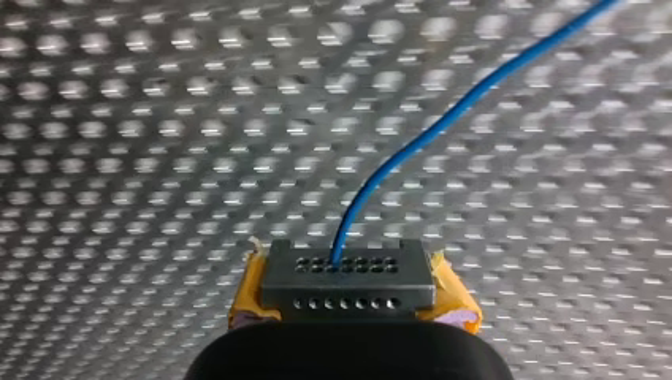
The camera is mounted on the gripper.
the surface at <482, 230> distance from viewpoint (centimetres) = 24
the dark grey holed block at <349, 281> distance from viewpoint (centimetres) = 11
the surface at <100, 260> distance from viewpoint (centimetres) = 28
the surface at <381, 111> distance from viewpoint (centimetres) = 21
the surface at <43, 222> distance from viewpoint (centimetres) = 27
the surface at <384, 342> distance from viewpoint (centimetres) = 8
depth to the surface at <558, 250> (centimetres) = 24
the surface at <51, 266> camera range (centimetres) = 29
